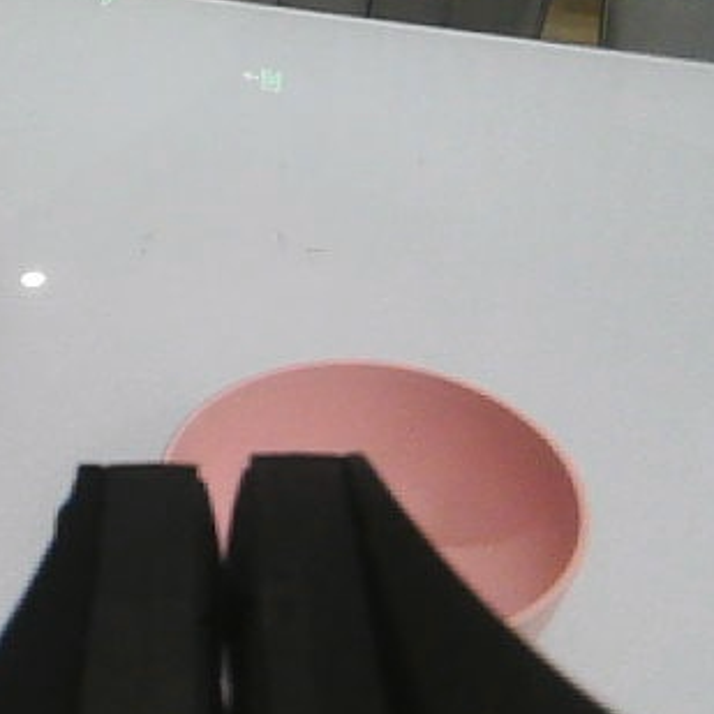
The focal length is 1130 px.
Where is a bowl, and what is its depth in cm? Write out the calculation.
Position in the image: (493, 493)
Opposite edges: (192, 414), (583, 535)
Size in pixels = sqrt((583 - 192)^2 + (535 - 414)^2) = 409 px
Real size: about 13.1 cm
Depth = focal length * real size / size in pixels = 1130 * 13.1 / 409 = 36.2 cm
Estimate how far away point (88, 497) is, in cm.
10.4
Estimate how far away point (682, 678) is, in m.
0.369
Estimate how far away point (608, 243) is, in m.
0.623
